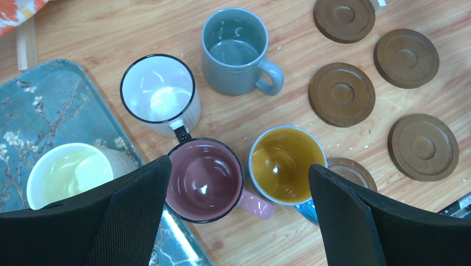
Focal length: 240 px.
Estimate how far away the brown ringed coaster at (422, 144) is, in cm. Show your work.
True size: about 10.9 cm
Edge pixels: (423, 114), (423, 180)
Size in the image = 180 - 114 = 66 px
Depth = focal length * true size / size in the image = 240 * 10.9 / 66 = 39.6 cm
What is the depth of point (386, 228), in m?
0.07
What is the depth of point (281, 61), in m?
0.41
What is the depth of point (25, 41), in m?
0.37
